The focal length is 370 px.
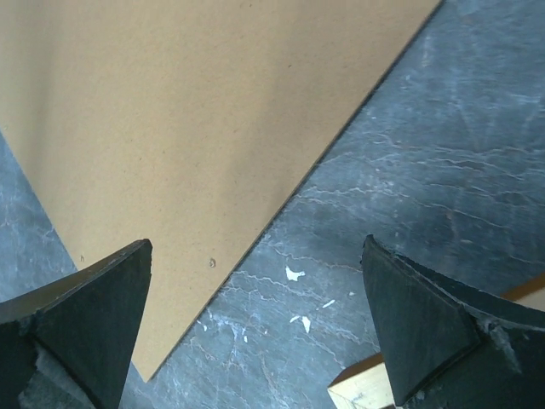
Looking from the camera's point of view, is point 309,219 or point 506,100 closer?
point 506,100

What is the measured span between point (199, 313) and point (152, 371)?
0.070 metres

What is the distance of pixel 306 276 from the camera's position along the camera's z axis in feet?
0.598

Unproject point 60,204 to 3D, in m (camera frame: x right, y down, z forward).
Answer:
(-0.184, 0.000, 0.310)

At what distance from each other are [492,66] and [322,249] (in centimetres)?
9.9

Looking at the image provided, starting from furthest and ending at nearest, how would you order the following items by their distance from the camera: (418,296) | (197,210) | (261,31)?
(197,210)
(261,31)
(418,296)

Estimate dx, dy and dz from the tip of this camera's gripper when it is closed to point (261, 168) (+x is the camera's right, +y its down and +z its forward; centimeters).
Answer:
(0.1, -3.6, 4.1)

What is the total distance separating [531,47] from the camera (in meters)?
0.127

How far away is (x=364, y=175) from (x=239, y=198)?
0.229 ft

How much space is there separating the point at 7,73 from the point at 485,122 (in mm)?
411

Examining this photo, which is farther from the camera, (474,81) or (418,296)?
(474,81)

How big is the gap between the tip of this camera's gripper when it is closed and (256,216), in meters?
0.046

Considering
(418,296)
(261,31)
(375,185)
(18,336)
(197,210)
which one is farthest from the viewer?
(197,210)

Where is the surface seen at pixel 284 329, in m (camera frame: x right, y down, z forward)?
(0.006, 0.065, 0.191)

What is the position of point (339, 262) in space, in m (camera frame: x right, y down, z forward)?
(0.031, 0.027, 0.172)

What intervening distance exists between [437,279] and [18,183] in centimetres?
39.7

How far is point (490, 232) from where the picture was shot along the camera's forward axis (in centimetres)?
13.8

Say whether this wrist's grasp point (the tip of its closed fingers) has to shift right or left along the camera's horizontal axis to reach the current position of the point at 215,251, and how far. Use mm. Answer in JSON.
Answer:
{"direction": "left", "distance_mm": 27}

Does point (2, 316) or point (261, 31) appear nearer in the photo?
point (2, 316)

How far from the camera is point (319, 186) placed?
0.175 metres

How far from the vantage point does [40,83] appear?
0.313m

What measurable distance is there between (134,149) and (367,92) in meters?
0.160

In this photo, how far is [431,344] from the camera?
0.296 ft

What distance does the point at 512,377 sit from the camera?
0.062 metres

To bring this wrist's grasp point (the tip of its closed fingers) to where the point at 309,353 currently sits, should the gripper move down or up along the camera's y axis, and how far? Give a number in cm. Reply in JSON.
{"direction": "down", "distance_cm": 5.7}

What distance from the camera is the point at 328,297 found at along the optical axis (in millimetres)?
176

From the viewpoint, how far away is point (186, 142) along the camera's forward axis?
0.218m
